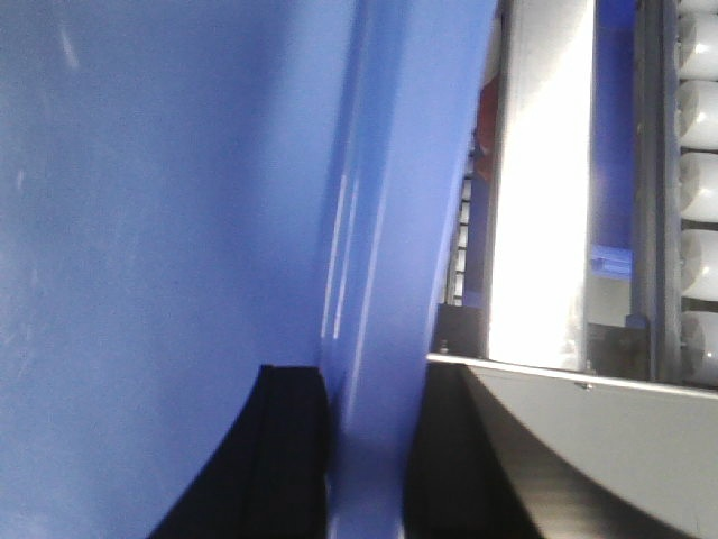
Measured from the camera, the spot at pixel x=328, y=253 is 18.5 centimetres away.
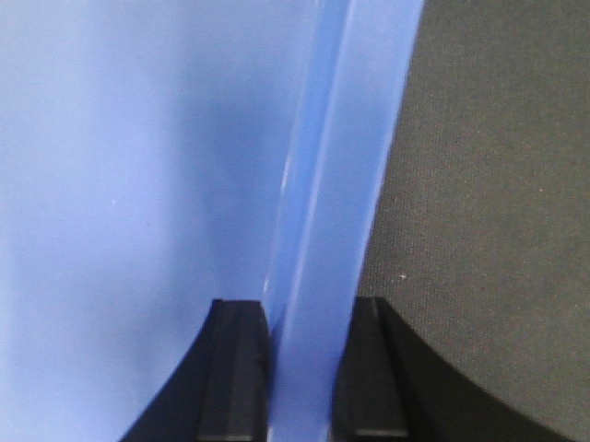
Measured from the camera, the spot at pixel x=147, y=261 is 13.2 centimetres away.
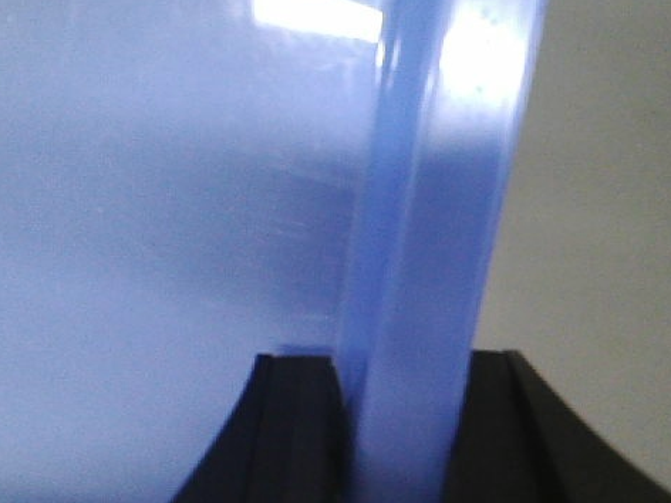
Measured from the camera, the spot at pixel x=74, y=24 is 13.9 centimetres away.
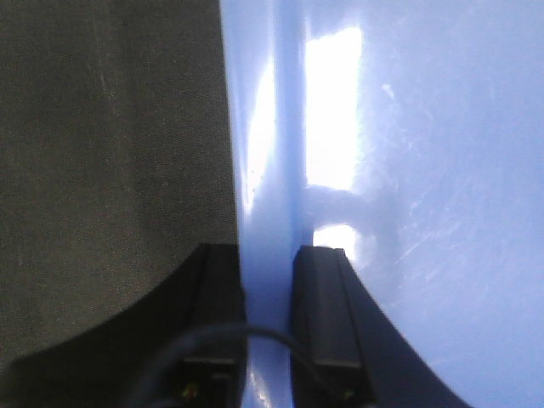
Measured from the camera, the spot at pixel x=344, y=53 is 14.1 centimetres away.
